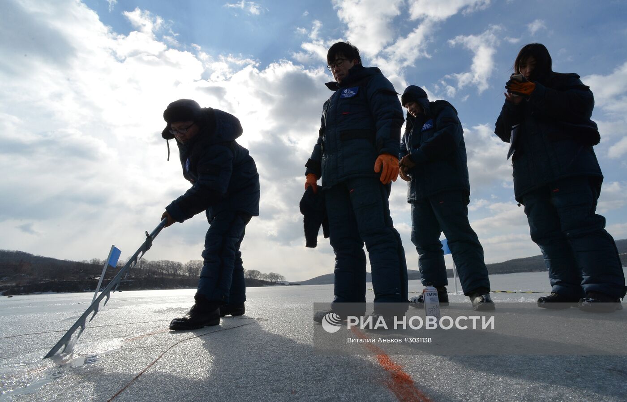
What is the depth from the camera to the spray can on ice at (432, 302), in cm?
192.2
